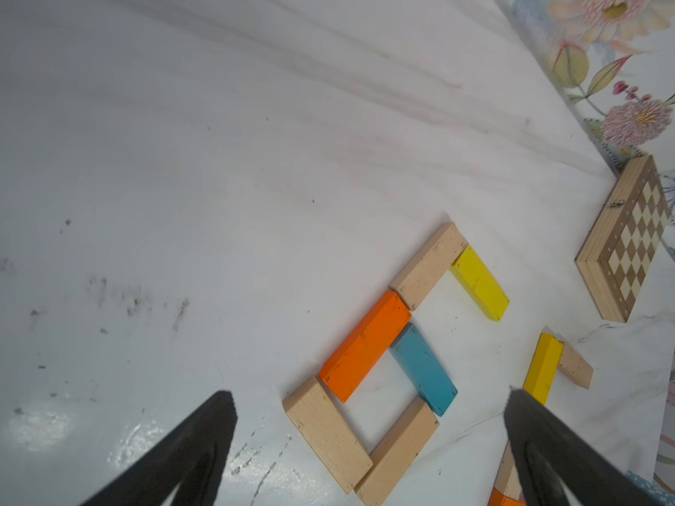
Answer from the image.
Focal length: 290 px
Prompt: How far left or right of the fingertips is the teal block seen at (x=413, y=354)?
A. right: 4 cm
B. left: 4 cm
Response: A

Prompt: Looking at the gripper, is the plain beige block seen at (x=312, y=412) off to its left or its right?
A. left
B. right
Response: A

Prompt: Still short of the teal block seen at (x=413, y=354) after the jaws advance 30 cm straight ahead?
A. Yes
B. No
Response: B

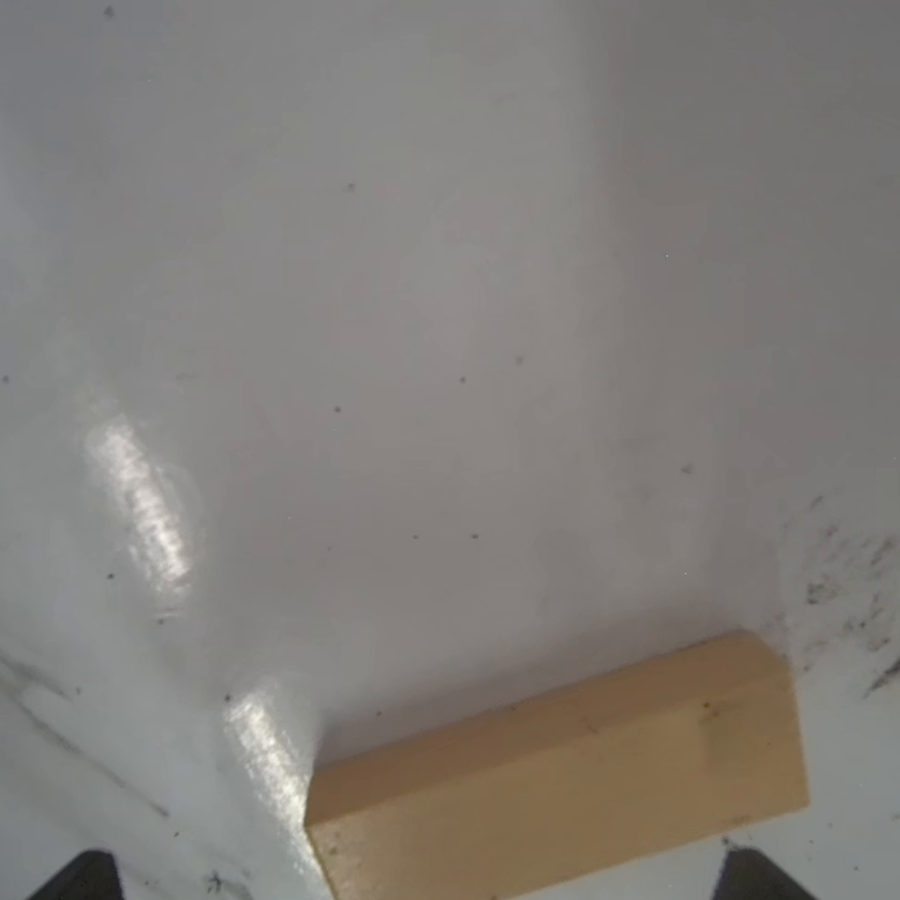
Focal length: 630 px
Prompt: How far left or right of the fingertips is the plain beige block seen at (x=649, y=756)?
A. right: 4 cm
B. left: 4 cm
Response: A

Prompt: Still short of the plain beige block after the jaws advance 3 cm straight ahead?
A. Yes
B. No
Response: B

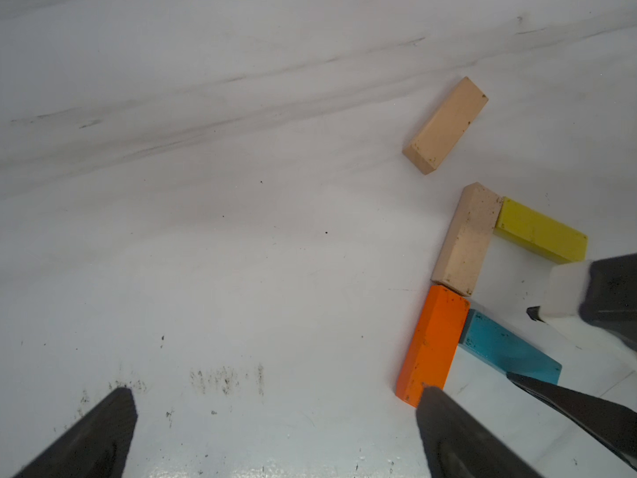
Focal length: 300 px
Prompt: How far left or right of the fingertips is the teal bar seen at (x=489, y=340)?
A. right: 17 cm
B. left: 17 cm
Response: A

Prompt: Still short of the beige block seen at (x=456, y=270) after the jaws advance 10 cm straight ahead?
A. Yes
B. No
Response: A

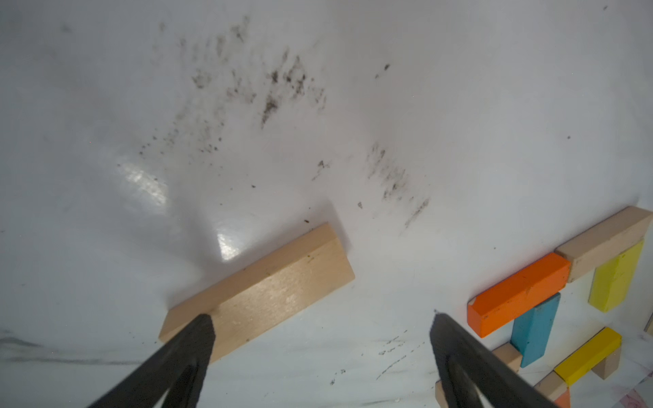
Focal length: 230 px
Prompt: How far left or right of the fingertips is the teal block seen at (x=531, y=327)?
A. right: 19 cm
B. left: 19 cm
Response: A

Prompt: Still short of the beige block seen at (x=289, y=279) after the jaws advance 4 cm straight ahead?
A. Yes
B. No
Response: B

